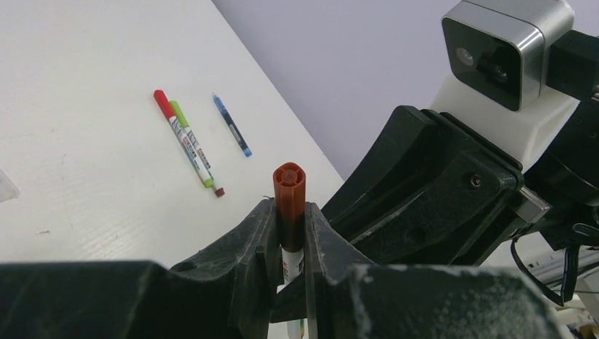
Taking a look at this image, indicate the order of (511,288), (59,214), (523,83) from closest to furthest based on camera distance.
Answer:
1. (511,288)
2. (523,83)
3. (59,214)

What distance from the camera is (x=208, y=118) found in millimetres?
470

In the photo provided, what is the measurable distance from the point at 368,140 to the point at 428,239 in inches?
24.60

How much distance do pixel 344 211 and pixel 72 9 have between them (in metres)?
0.420

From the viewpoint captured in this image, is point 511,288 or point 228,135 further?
point 228,135

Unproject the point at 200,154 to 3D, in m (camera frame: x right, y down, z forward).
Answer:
(-0.123, -0.019, 0.396)

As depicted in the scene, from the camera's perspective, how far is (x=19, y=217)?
0.221 meters

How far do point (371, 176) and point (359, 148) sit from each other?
60.3 cm

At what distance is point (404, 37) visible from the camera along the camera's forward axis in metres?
0.672

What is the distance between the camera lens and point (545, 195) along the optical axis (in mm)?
188

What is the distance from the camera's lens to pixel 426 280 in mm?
32

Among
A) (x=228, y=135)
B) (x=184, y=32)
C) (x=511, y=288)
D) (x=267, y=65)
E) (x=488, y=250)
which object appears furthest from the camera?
(x=267, y=65)

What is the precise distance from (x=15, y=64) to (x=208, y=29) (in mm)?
419

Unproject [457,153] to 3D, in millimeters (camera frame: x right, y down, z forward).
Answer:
(76, -8, 151)

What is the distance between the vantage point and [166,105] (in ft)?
1.306

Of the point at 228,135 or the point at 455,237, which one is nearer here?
the point at 455,237

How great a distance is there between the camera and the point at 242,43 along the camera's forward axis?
0.757 m

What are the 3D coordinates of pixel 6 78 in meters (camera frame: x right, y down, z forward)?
(-0.248, -0.077, 0.269)

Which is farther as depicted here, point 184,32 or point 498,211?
point 184,32

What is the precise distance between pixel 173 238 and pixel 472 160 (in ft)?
0.898

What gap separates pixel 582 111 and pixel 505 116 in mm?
57

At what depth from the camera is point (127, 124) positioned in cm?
34.3

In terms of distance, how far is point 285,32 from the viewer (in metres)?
0.750
